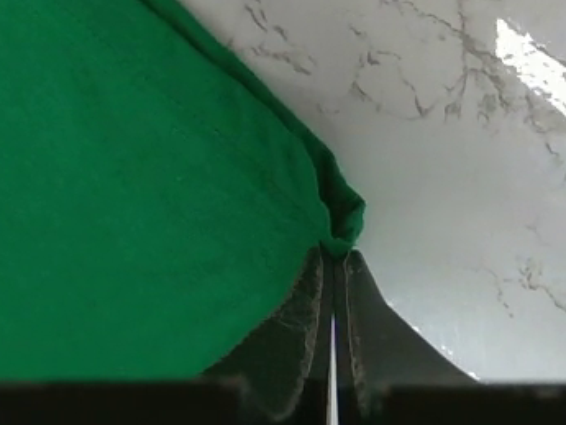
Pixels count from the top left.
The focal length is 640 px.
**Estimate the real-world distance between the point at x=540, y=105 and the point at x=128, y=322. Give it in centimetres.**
12.6 cm

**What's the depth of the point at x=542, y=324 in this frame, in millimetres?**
163 mm

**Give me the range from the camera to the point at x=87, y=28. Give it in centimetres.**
16.3 cm

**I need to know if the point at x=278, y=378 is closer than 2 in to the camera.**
no

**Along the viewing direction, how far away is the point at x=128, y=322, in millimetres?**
189 mm

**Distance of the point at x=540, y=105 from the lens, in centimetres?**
14.7 cm

